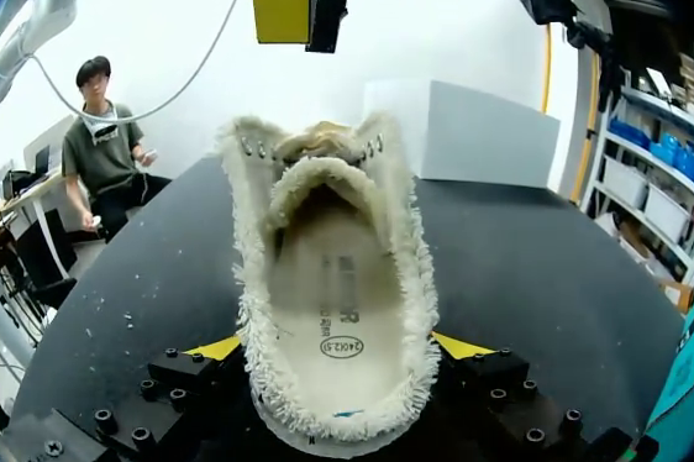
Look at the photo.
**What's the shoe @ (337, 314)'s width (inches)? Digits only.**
2.7

